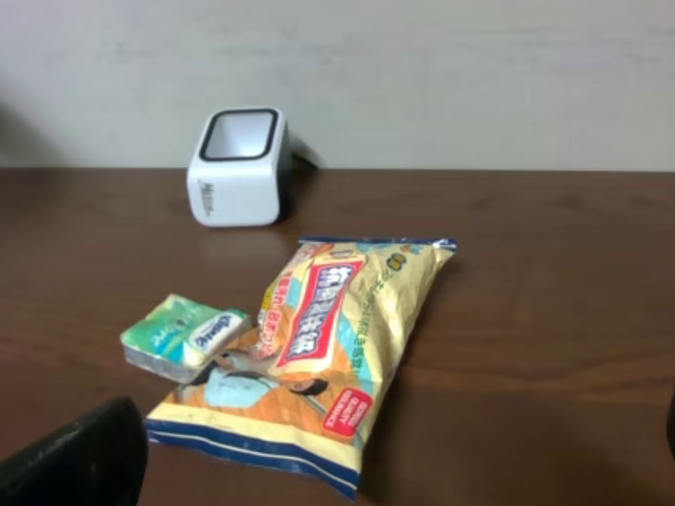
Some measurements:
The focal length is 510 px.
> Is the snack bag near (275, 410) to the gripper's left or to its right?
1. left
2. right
1
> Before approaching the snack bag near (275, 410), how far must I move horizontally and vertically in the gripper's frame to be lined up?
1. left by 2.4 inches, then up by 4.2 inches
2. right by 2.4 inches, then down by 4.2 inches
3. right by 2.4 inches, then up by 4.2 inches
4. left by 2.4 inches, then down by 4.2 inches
4
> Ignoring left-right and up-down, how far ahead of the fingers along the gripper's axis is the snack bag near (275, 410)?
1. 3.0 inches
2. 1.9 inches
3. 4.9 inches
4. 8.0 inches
3
